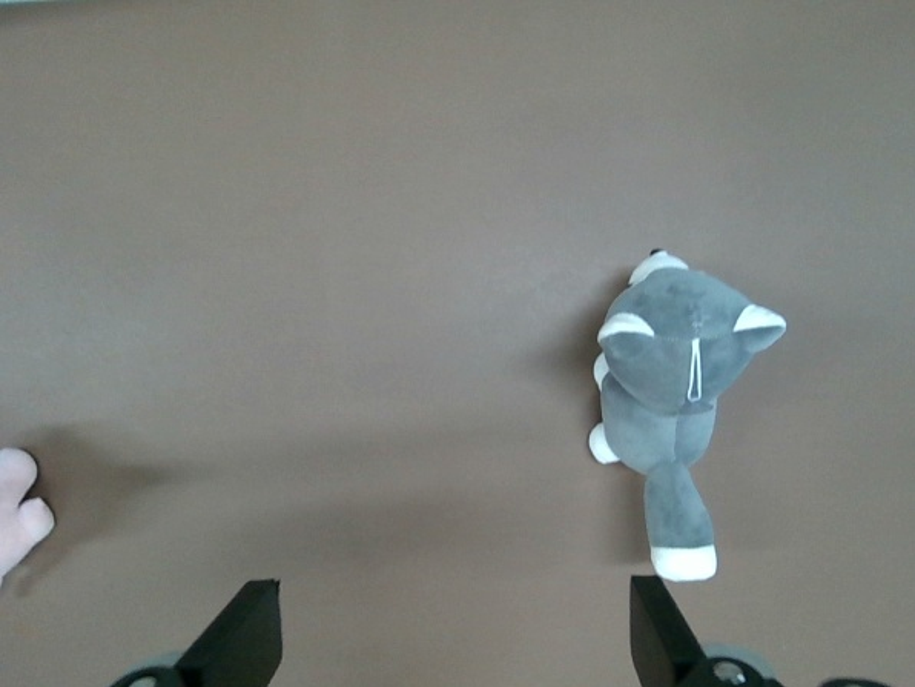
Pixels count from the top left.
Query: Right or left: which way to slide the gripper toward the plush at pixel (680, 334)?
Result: I'd say right.
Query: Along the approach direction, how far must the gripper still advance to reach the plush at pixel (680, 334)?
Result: Close to 27.7 cm.
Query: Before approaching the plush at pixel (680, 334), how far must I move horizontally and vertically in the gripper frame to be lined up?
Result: It's 14.9 cm to the right and 5.5 cm up in the gripper's frame.
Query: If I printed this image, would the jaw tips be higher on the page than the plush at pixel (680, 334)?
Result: No.
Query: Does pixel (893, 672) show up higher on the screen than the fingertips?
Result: No.
